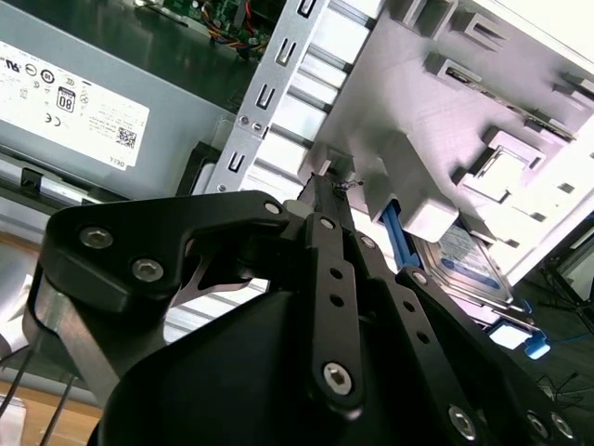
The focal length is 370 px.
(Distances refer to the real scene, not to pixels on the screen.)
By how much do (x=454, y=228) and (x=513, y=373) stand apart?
0.935 feet

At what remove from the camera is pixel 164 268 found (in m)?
0.075

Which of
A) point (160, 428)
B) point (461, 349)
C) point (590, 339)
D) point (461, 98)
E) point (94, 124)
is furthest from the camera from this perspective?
point (590, 339)

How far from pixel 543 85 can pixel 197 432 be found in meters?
0.384

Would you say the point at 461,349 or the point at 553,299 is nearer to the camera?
the point at 461,349

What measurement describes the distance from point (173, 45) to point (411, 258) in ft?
0.749

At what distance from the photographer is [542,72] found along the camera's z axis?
31.4cm

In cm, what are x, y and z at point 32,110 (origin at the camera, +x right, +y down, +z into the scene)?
(-14.1, -5.9, 19.5)

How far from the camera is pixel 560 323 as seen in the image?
1559mm

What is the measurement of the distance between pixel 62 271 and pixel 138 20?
240 millimetres

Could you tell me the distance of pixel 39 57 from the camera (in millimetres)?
181

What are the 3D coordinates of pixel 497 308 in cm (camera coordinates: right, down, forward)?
(14.9, 6.5, 26.9)

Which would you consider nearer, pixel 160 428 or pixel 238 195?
pixel 160 428

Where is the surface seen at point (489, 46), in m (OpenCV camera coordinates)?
(0.152, -0.137, 0.286)

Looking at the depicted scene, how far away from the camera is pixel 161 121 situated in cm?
19.6

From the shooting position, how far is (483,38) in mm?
283

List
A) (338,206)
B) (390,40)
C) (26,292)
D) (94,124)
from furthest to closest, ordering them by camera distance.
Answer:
1. (26,292)
2. (390,40)
3. (94,124)
4. (338,206)

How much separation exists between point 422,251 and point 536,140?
0.175m

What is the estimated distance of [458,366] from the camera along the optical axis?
9.9cm

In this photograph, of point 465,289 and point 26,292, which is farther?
point 26,292

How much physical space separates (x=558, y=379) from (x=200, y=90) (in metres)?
2.263

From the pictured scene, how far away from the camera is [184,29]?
0.968ft

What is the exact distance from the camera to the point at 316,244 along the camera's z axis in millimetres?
105
